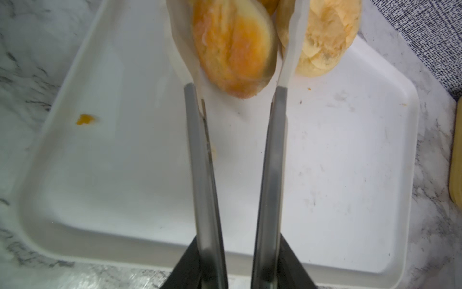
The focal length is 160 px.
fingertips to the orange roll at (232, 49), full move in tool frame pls Left by 0.1 in, up by 3.7 in, forward by 2.0 in
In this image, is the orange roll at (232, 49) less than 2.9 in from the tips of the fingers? No
